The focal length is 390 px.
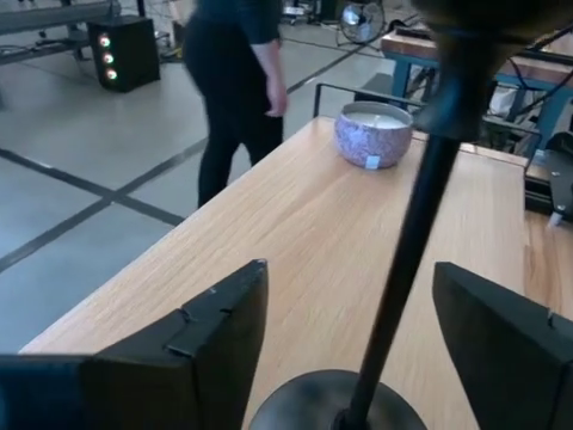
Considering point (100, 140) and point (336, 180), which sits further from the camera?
point (100, 140)

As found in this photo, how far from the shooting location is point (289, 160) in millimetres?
312

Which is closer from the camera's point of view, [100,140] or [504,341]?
[504,341]

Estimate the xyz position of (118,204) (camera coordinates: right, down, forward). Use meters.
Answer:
(-0.821, -0.049, 1.970)

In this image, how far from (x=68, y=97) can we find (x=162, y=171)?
140.7 cm

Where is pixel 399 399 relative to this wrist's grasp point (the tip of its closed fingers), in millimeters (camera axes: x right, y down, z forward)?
(23, 49, 32)

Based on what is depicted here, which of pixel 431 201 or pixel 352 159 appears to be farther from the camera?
pixel 352 159

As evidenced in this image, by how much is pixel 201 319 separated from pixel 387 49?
5.241 ft

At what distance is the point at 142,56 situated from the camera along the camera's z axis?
127.60 inches

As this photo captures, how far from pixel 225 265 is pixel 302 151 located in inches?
5.88

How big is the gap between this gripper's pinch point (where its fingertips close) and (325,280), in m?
0.098

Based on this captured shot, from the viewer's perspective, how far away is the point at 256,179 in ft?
0.938

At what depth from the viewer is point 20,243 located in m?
1.719

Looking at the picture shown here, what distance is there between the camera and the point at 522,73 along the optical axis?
130.3 cm

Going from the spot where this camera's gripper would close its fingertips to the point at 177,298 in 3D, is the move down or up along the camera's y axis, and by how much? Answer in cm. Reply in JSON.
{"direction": "down", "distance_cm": 2.0}

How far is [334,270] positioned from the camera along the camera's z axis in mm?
211

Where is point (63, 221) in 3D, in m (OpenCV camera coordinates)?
(-1.012, 0.031, 1.840)

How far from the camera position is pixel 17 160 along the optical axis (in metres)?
2.282

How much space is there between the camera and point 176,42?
3873 millimetres

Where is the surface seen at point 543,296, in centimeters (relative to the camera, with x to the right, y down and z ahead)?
(28.3, 9.0, 40.1)

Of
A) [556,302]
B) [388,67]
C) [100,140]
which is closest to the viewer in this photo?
[556,302]

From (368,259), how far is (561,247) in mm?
398

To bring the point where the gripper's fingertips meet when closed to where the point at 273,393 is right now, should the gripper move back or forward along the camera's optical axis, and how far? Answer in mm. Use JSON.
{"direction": "forward", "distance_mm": 36}

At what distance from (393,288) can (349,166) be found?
23.7 centimetres

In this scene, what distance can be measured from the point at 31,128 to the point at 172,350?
10.057 ft

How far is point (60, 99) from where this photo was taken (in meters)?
3.010

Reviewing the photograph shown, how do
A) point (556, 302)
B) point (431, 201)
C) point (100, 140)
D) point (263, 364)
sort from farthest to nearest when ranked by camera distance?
1. point (100, 140)
2. point (556, 302)
3. point (263, 364)
4. point (431, 201)
